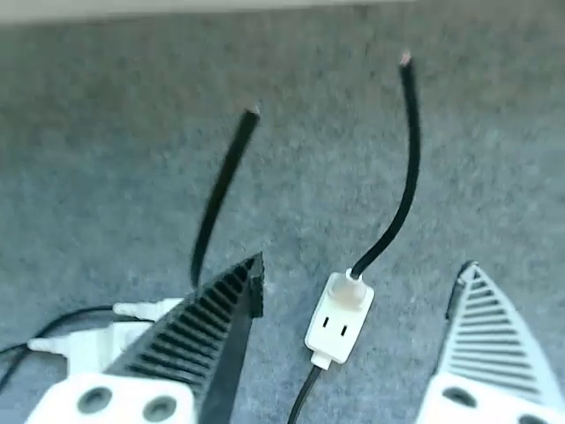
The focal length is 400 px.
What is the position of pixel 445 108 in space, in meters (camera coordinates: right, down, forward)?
(0.120, -0.076, 0.291)

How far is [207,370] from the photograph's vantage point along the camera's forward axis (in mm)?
86

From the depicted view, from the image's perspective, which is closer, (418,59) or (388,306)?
(388,306)

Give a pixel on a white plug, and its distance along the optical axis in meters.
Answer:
(351, 288), 0.237 meters

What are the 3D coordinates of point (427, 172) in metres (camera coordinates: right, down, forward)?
(0.104, -0.028, 0.283)

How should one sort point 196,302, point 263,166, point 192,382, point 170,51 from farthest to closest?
point 170,51 > point 263,166 > point 196,302 > point 192,382

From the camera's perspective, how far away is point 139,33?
1.113 feet

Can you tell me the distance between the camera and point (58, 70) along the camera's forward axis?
1.122 ft

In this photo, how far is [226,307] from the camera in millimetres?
109

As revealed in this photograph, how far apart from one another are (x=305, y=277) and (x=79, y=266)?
0.170 m

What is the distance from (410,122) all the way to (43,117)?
295 millimetres

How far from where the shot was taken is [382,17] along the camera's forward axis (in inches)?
12.35

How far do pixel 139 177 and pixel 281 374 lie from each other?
17.9cm

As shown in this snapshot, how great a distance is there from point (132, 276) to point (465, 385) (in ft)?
0.859

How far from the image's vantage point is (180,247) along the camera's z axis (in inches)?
11.53

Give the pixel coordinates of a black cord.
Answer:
[412,168]

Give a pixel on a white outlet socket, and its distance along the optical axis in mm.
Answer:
(338, 327), 244 mm

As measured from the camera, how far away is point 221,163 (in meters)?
0.304

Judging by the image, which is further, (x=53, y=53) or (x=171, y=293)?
(x=53, y=53)

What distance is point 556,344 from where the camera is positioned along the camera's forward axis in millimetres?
248
